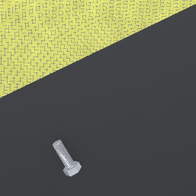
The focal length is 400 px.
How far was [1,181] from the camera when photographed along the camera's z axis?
9.63 inches

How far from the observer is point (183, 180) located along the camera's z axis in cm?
25.8

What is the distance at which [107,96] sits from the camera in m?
0.239

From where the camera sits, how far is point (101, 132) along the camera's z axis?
9.61 inches

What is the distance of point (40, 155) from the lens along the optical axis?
0.243 m

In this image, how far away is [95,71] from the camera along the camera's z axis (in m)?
0.234

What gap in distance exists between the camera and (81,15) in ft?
3.582

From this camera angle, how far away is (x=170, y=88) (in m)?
0.242

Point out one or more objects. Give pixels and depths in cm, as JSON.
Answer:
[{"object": "bolt", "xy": [66, 159], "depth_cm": 23.8}]
